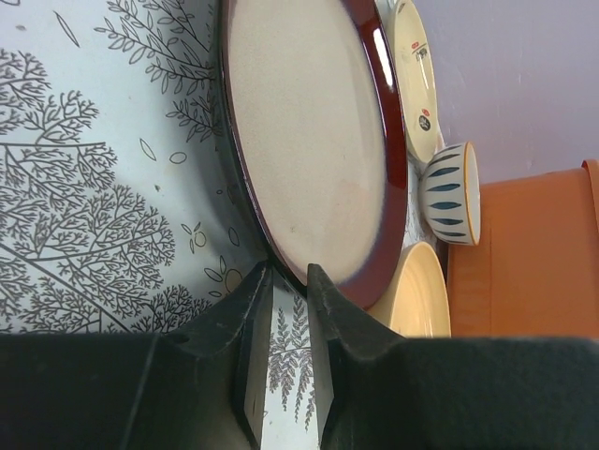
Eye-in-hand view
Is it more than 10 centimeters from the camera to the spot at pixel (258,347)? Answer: No.
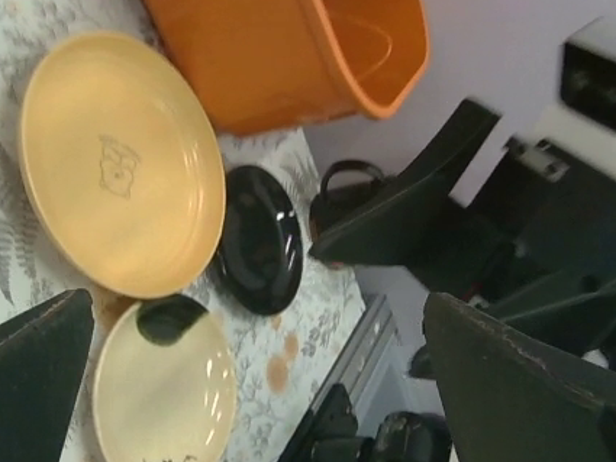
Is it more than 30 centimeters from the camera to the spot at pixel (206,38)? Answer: Yes.
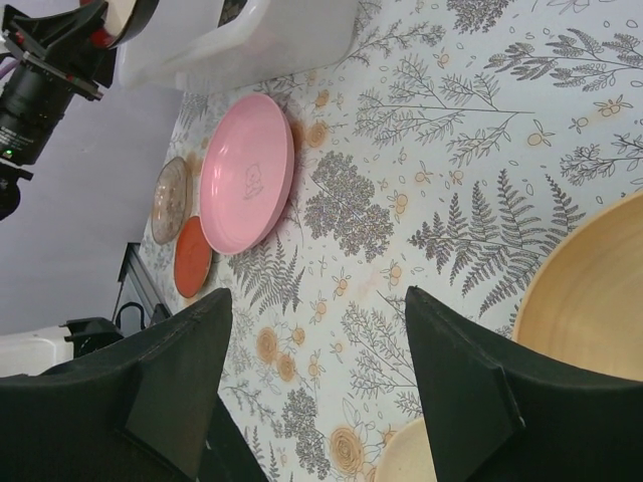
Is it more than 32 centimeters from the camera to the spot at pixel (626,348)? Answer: No.
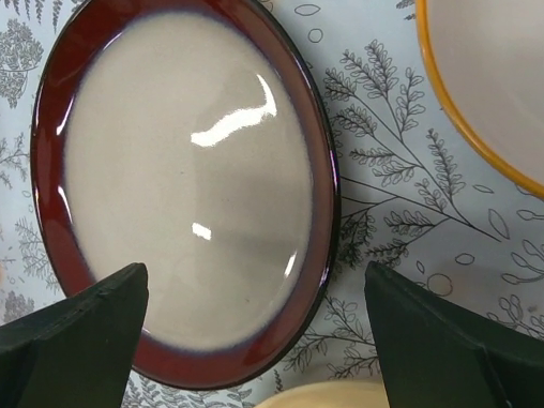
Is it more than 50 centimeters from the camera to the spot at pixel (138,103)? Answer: No.
